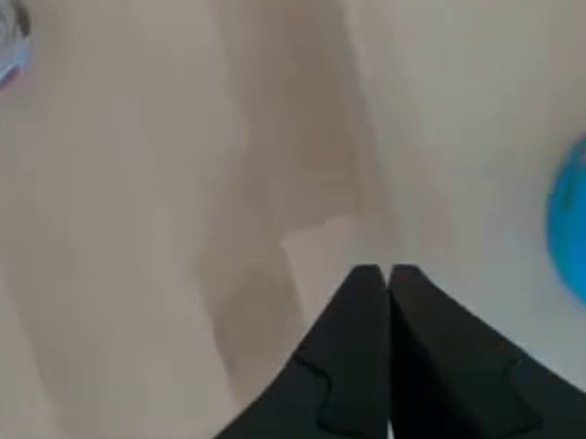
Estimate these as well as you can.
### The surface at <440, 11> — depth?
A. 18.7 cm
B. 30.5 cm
A

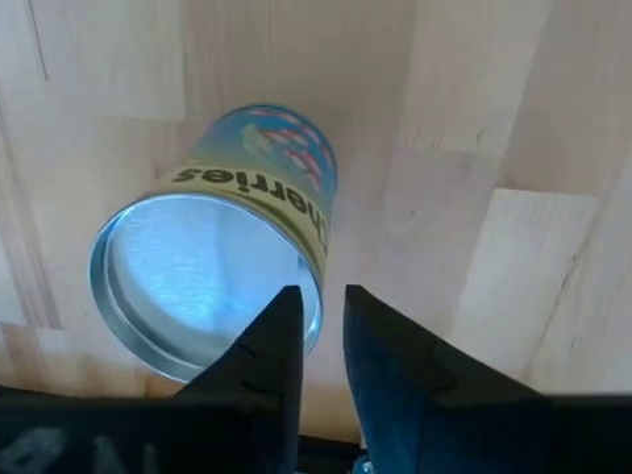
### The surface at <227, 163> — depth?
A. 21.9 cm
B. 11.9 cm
B

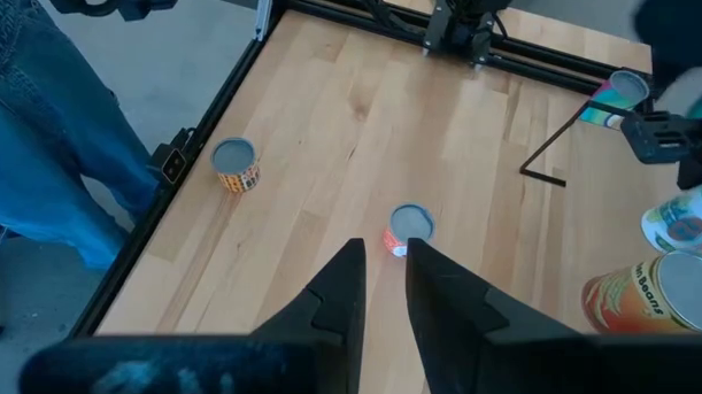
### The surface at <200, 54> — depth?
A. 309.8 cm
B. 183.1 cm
B

